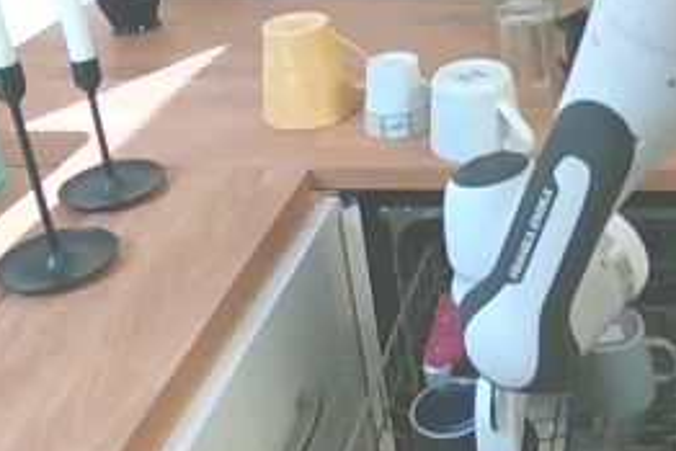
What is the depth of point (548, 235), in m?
0.718
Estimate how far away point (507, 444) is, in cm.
87.4
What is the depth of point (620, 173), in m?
0.682
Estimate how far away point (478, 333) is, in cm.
77.4
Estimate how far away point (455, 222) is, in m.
0.854
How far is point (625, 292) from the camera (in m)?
0.818
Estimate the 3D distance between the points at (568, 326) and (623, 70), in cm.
19.3
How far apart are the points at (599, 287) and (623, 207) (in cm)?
11.2
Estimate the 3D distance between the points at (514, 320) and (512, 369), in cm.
4.1
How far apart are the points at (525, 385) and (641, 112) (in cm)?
23.6
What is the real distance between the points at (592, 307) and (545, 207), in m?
0.105
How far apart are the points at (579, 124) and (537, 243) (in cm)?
9.6
